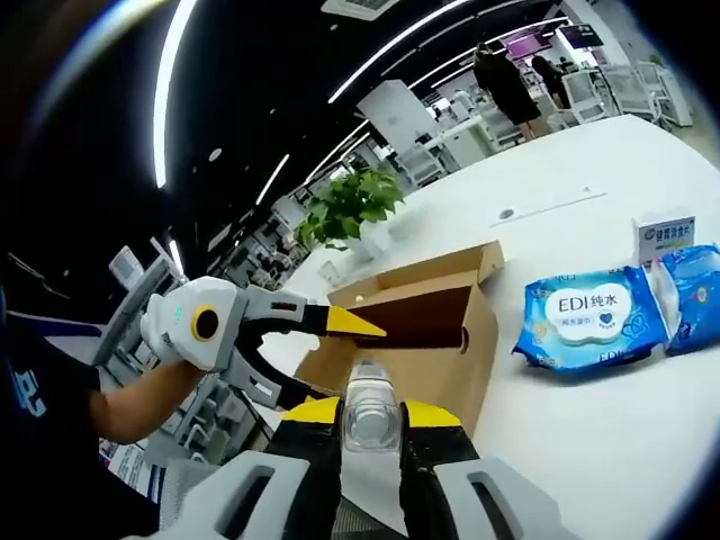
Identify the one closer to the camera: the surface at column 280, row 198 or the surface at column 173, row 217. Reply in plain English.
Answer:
The surface at column 173, row 217 is closest.
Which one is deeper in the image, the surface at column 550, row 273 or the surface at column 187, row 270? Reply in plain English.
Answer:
My answer is the surface at column 187, row 270.
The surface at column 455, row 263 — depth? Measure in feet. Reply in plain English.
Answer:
It's 1.4ft away.
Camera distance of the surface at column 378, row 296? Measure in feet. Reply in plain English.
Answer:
It's roughly 1.6ft from the lens.
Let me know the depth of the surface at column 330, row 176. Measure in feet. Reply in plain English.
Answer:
18.6ft from the camera.
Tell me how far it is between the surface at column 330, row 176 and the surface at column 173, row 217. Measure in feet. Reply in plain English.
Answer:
roughly 13.0ft
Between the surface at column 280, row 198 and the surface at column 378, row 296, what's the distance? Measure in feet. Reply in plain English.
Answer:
It comes to 20.6ft.
